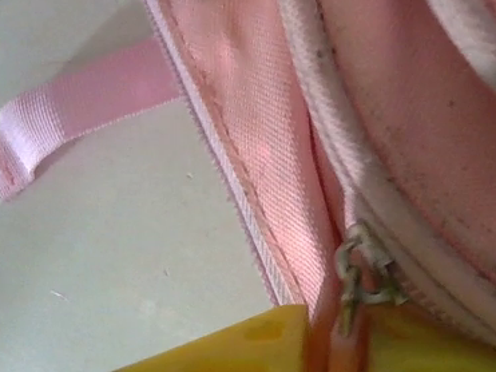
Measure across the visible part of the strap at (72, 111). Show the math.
Physical size ≈ 2.5 cm
Edge pixels: (52, 78), (86, 134)
Size in the image = sqrt((86 - 52)^2 + (134 - 78)^2) = 66 px
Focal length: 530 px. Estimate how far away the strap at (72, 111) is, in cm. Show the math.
Depth = focal length * physical size / size in the image = 530 * 2.5 / 66 = 20.1 cm
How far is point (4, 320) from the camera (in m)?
0.202
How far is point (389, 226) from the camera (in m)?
0.076
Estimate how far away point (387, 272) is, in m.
0.079
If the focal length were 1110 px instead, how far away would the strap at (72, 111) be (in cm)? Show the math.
Depth = focal length * physical size / size in the image = 1110 * 2.5 / 66 = 42.0 cm
